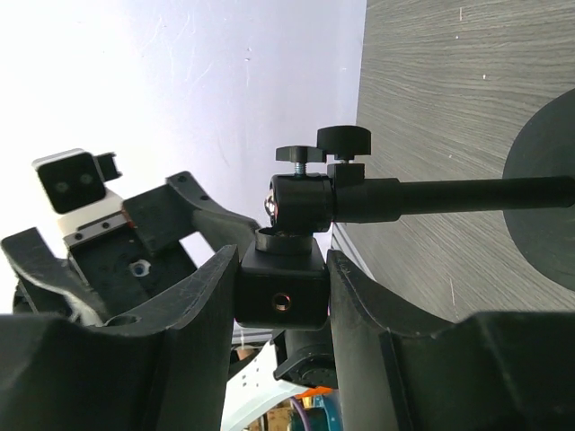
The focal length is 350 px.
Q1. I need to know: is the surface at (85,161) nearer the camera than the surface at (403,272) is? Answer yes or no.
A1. yes

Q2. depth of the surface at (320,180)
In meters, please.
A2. Seen from the camera, the surface at (320,180) lies at a depth of 0.160 m.

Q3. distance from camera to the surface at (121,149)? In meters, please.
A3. The surface at (121,149) sits 0.603 m from the camera.

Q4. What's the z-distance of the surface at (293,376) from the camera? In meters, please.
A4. The surface at (293,376) lies at roughly 0.397 m from the camera.

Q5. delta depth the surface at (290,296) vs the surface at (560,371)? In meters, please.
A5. The front-to-back separation from the surface at (560,371) back to the surface at (290,296) is 0.100 m.

